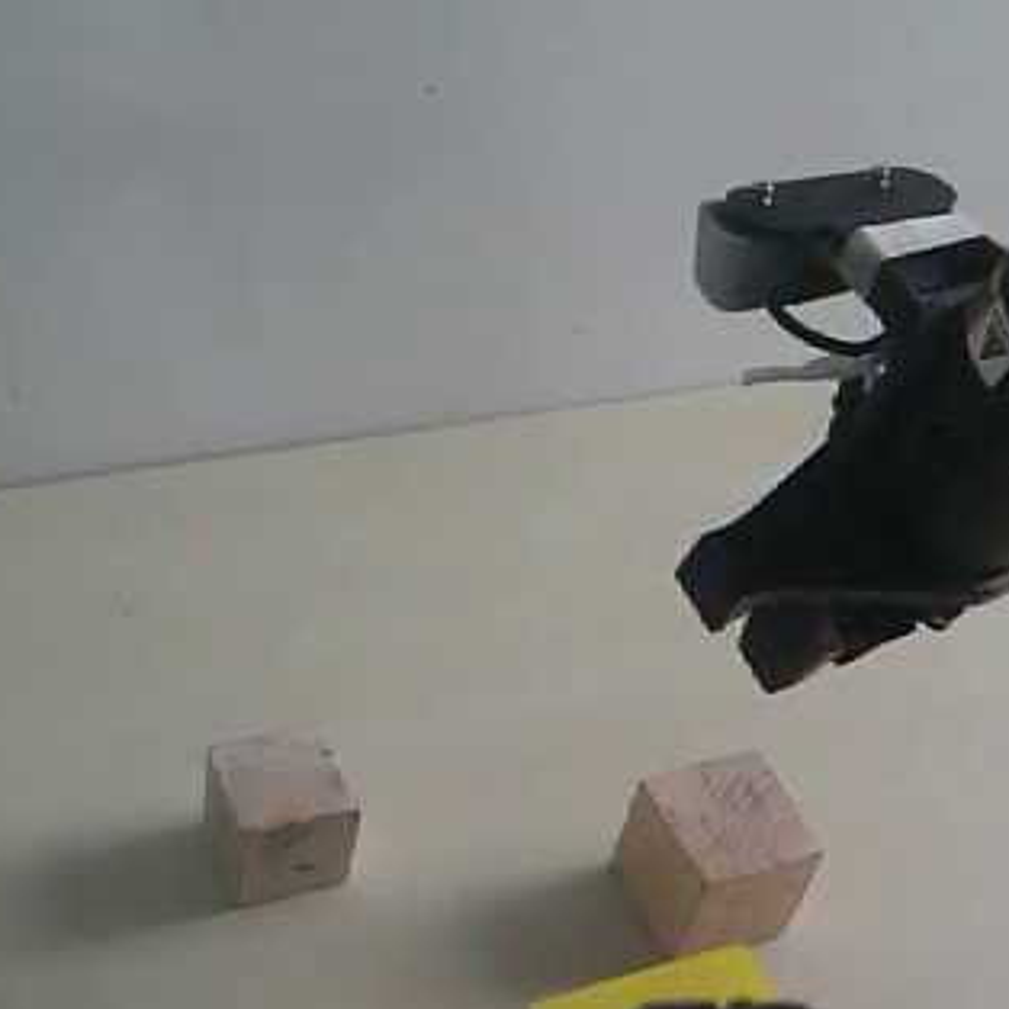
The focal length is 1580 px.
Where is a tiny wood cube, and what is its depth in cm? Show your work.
Position in the image: (714, 859)
Edge pixels: (670, 773), (762, 939)
Apparent span = √((762 − 670)² + (939 − 773)²) = 190 px
Physical span ≈ 7.0 cm
Depth = focal length × physical span / apparent span = 1580 × 7.0 / 190 = 58.2 cm
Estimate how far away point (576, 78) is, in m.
0.645
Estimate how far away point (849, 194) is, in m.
0.483
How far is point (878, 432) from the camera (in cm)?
42.5
